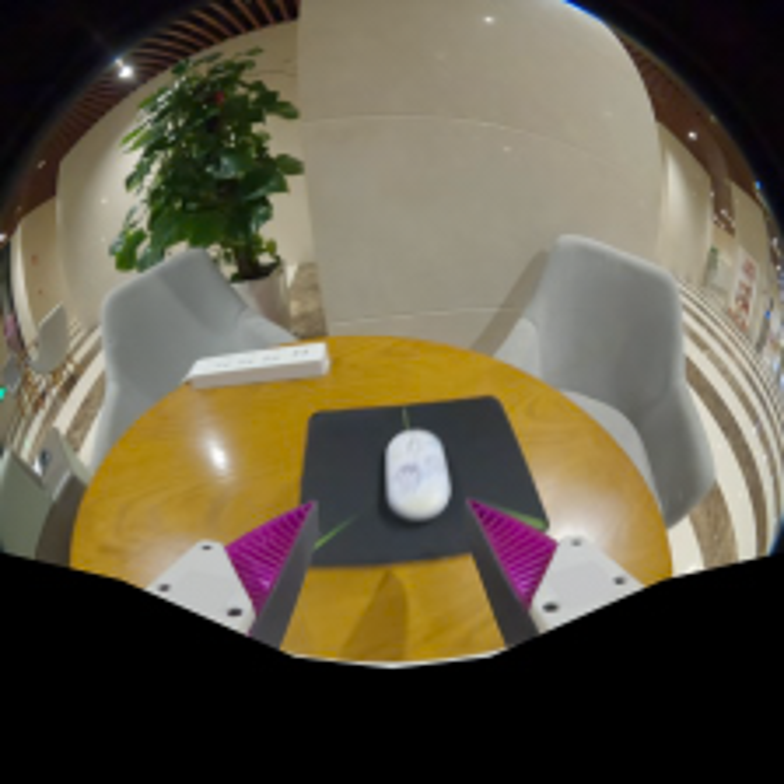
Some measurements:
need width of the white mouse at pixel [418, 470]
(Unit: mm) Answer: ~57 millimeters
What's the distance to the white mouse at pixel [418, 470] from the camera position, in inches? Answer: ~11.2 inches
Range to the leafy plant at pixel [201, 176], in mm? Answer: ~842 millimeters
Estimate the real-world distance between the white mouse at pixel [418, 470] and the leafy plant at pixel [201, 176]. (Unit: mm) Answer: ~1406 millimeters
